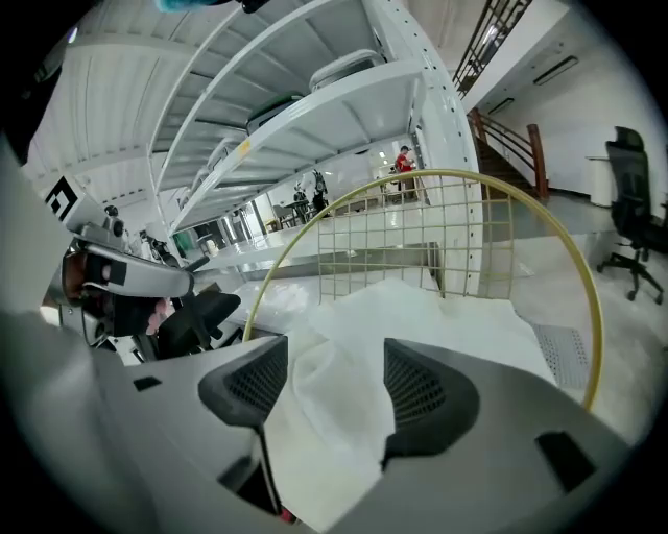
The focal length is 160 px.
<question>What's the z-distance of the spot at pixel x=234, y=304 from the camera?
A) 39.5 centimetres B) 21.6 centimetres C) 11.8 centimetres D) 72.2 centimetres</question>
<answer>D</answer>
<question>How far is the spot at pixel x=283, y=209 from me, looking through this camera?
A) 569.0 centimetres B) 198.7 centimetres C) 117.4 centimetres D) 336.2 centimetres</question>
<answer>D</answer>
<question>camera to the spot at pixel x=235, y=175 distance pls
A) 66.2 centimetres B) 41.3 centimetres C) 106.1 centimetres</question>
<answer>A</answer>
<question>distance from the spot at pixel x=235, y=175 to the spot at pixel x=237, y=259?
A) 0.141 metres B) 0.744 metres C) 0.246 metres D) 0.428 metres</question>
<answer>D</answer>
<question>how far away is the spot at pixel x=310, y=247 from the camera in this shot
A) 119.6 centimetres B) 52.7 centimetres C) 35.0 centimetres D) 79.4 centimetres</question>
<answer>B</answer>
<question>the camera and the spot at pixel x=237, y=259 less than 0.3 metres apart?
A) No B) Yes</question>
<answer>A</answer>
